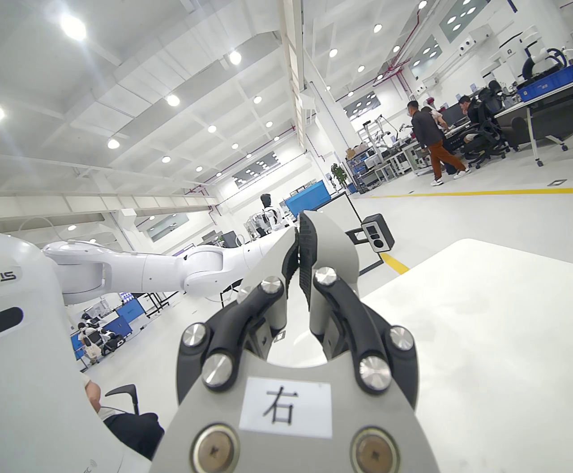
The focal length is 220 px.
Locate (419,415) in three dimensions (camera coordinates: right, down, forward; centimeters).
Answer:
(18.6, 27.2, 28.3)

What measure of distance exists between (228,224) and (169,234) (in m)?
1.781

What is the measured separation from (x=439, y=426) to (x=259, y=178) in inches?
255.14

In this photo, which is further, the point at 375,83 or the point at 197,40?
the point at 375,83

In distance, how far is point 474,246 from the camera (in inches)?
21.03

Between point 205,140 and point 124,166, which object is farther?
point 205,140

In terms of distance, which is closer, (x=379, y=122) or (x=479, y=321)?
(x=479, y=321)

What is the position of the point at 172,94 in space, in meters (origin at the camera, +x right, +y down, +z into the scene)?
(-1.969, -2.212, 3.422)

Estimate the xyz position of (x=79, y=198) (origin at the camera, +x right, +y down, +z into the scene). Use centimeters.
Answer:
(-459.3, -60.5, 429.8)

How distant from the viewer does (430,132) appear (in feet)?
12.082

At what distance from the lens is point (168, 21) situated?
233.6 cm

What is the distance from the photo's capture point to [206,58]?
3013 mm

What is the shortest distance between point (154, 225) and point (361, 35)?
23.722ft

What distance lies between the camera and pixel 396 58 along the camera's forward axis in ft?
20.192

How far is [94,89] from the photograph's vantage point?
8.612 feet

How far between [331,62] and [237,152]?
11.420 feet

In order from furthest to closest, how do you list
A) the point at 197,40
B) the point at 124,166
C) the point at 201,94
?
the point at 124,166 > the point at 201,94 > the point at 197,40

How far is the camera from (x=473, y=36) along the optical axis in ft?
15.090

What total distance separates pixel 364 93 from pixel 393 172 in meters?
2.745

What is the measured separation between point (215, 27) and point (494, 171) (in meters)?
4.379

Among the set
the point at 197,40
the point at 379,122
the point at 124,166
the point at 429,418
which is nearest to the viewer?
the point at 429,418

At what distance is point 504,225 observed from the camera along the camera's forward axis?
1.743 metres

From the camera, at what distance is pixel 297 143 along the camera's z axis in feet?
21.546
